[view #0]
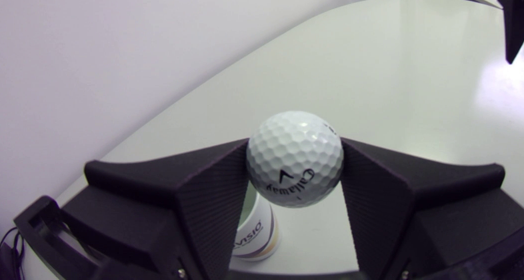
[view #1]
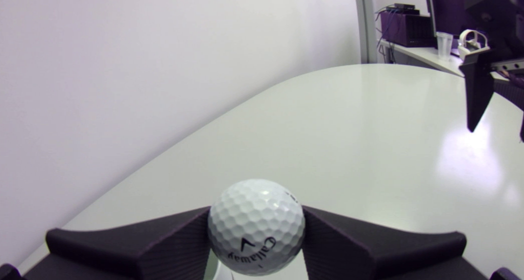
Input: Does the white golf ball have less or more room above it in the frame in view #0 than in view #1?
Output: less
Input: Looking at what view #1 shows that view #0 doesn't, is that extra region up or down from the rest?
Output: up
